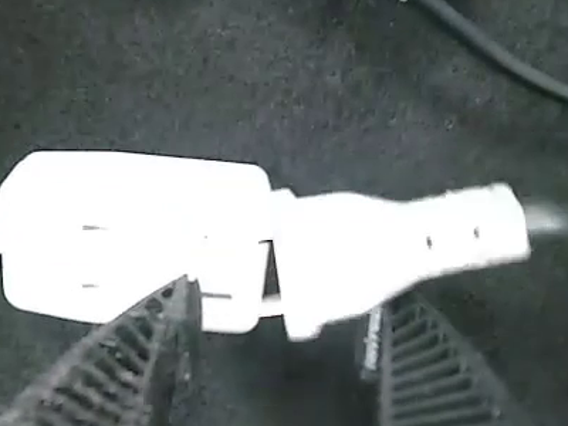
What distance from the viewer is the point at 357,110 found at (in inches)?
5.25

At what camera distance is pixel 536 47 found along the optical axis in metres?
0.134

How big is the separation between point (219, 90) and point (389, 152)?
0.037m

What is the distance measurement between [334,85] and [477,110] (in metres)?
0.030

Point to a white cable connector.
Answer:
(401, 244)

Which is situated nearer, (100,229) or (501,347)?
(100,229)

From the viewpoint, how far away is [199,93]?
13.1cm

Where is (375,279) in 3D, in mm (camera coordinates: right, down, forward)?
(16, 11, 111)

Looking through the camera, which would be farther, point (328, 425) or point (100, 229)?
point (328, 425)

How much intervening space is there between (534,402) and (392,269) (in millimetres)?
57

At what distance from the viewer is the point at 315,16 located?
0.131 metres

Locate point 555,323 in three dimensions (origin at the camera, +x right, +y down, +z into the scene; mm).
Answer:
(58, 23, 141)

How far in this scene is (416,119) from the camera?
0.441ft

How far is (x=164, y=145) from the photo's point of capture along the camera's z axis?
13.1cm

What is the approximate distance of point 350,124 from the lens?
0.438 feet

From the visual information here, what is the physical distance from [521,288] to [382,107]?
0.160ft

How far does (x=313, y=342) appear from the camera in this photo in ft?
0.453
